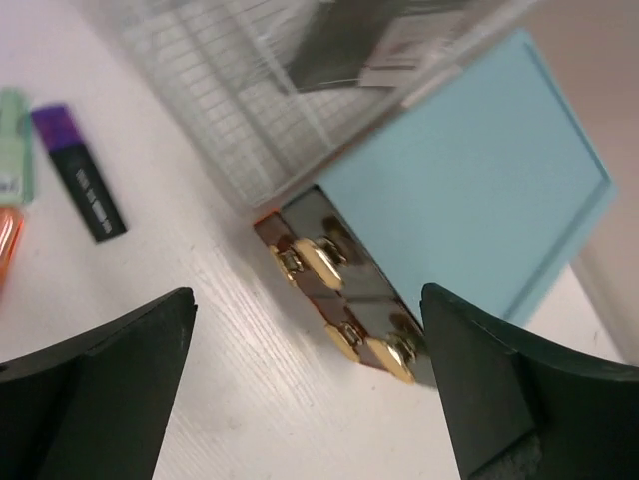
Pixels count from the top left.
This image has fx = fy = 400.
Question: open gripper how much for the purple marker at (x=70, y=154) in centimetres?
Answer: about 2.4 centimeters

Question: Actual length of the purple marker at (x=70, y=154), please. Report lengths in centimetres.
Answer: about 10.3 centimeters

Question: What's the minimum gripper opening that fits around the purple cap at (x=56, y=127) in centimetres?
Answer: about 2.4 centimeters

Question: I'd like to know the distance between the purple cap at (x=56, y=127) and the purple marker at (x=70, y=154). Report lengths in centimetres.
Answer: about 2.1 centimeters

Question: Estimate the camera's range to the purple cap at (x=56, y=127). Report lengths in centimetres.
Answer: about 27.9 centimeters

